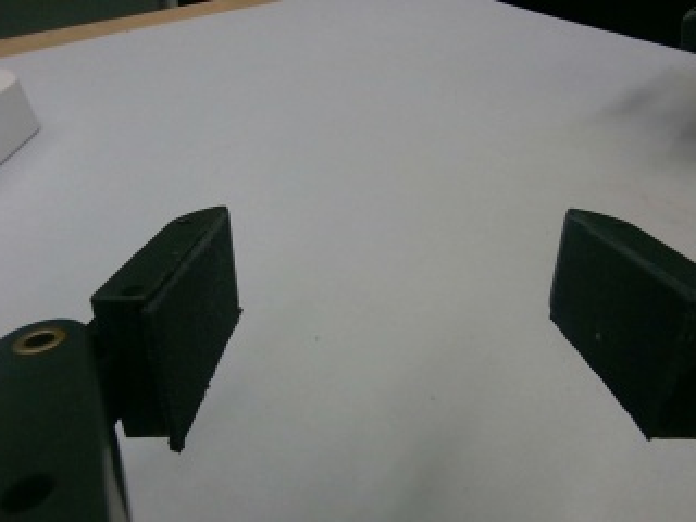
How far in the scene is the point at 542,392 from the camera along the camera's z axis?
0.571 ft

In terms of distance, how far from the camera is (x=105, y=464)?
0.052m

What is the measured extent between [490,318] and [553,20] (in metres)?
0.478

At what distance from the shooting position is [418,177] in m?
0.278

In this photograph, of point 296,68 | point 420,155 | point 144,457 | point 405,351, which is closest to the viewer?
point 144,457

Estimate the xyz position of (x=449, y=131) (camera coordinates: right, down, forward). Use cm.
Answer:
(7.0, -8.9, 32.2)

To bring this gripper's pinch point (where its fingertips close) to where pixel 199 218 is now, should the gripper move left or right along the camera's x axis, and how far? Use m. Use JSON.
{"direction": "left", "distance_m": 0.039}

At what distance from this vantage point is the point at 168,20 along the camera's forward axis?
0.485 metres

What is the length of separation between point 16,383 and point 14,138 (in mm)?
261

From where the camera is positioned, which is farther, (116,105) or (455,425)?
(116,105)

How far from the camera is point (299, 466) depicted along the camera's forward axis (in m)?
0.151

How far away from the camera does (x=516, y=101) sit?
366 mm

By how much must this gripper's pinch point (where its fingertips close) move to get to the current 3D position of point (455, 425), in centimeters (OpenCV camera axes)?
(3.0, 6.2, 5.6)

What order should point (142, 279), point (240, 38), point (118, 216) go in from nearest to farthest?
point (142, 279)
point (118, 216)
point (240, 38)

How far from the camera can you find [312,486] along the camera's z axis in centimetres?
14.6

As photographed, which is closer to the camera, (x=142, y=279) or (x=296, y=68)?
(x=142, y=279)

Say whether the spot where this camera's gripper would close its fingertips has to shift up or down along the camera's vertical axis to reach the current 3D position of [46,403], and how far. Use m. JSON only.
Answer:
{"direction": "down", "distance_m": 0.022}

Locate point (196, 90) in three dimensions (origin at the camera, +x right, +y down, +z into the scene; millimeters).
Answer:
(-109, -123, 343)

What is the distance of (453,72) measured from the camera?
401 millimetres

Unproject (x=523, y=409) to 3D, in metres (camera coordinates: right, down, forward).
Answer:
(0.063, 0.054, 0.168)

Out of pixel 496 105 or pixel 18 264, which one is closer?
pixel 18 264

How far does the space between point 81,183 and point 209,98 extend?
0.118m

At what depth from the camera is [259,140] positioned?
0.981 ft

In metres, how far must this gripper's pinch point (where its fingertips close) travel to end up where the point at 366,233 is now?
0.130

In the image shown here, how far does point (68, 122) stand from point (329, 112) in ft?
0.546

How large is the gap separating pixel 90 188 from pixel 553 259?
0.241 meters

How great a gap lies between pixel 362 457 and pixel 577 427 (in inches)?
3.06
